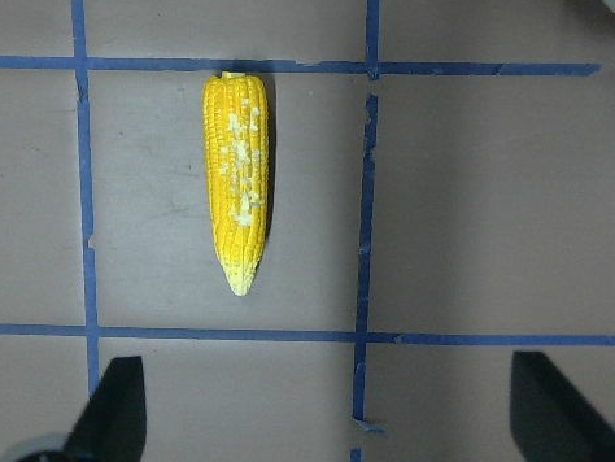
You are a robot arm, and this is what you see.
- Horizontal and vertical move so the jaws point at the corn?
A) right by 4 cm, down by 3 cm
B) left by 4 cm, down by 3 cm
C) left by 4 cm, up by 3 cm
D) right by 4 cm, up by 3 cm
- C)
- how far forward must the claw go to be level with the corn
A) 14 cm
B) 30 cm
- B)
